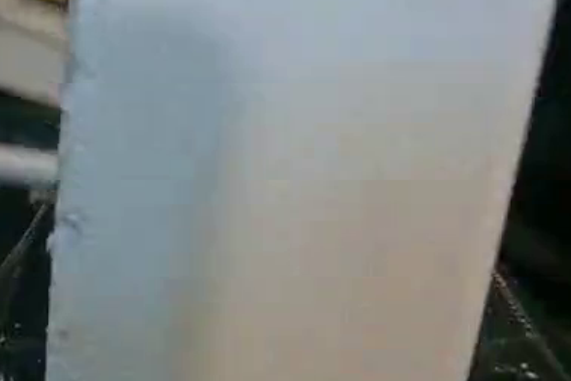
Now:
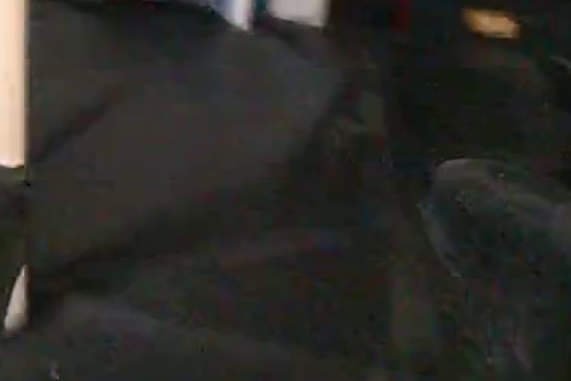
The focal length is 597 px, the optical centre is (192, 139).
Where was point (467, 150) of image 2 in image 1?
out of view
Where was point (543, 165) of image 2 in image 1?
out of view
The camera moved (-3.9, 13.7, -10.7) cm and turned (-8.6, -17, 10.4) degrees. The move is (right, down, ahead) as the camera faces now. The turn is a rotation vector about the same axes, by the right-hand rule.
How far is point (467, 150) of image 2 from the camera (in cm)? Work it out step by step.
Same point in image 1: out of view, so can't triangulate
Depth ≈ 40.7 cm
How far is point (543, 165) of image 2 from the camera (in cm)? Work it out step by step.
Same point in image 1: out of view, so can't triangulate
Depth ≈ 39.6 cm
